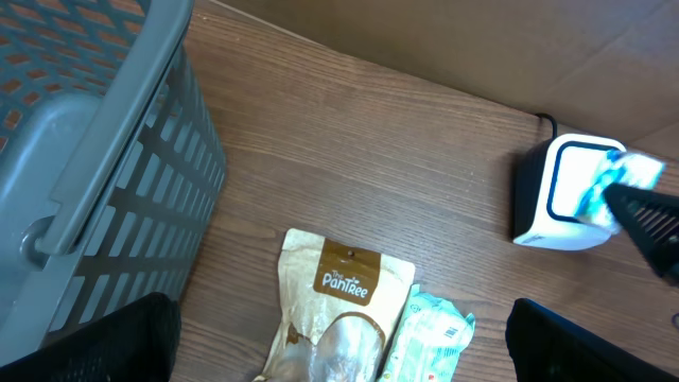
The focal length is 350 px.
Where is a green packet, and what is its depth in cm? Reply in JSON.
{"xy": [435, 332], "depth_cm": 37.4}
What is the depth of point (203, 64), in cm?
45.4
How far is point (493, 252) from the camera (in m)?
0.42
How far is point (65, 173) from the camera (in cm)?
14.7
